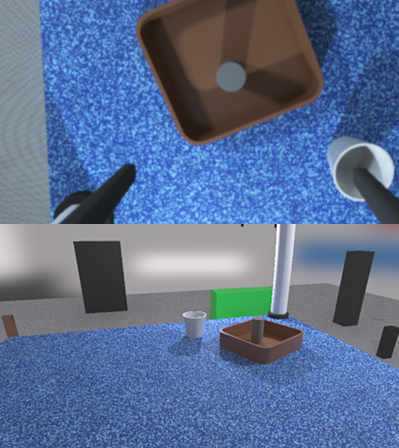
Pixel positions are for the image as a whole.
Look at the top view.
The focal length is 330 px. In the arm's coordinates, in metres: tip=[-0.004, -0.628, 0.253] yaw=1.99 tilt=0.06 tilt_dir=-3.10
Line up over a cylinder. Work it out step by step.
Cylinder: pixel (231, 76)
Spot straight below the gripper: (239, 83)
Gap right in the picture ≈ -0.012 m
Gap up in the picture ≈ 0.020 m
Picture right, in the arm's axes = (cos(yaw), sin(yaw)) = (cos(1.99), sin(1.99)) = (-0.407, 0.913)
Picture up, in the arm's axes = (-sin(yaw), cos(yaw)) = (-0.913, -0.407)
Move = gap right × picture right + gap up × picture up = -0.012 × (-0.407, 0.913) + 0.020 × (-0.913, -0.407) = (-0.013, -0.019) m
New position = tip + move = (-0.004, -0.628) + (-0.013, -0.019) = (-0.017, -0.647) m
Distance to move = √((-0.013)² + (-0.019)²) = 0.023 m
Lined up to begin with (within 0.02 m)? 0.023 ≥ 0.02, so no
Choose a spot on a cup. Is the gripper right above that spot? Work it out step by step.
Cup: pixel (356, 160)
Spot straight below the gripper: (239, 83)
Gap right in the picture ≈ 0.182 m
Gap up in the picture ≈ -0.118 m
Picture right, in the arm's axes = (cos(yaw), sin(yaw)) = (cos(1.99), sin(1.99)) = (-0.407, 0.913)
Picture up, in the arm's axes = (-sin(yaw), cos(yaw)) = (-0.913, -0.407)
Move = gap right × picture right + gap up × picture up = 0.182 × (-0.407, 0.913) + (-0.118) × (-0.913, -0.407) = (0.034, 0.214) m
New position = tip + move = (-0.004, -0.628) + (0.034, 0.214) = (0.030, -0.414) m
Distance to move = √(0.034² + 0.214²) = 0.217 m
Lined up (within 0.02 m)? 0.217 ≥ 0.02, so no
